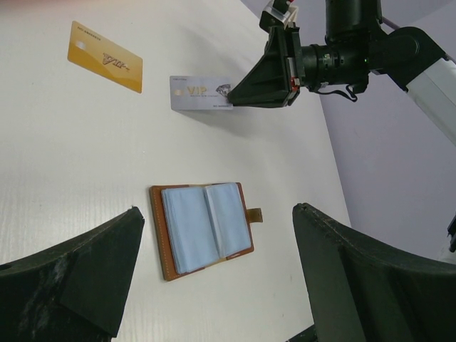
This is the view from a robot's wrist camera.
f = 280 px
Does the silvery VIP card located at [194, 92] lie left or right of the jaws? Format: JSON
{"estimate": "left"}

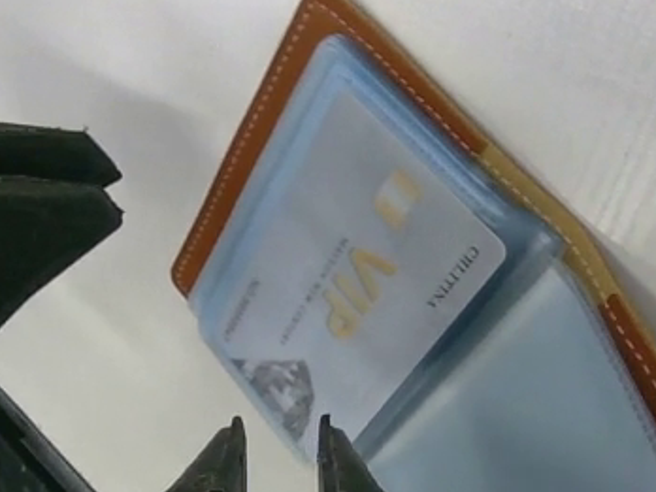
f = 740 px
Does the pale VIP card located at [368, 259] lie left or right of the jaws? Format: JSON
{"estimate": "right"}

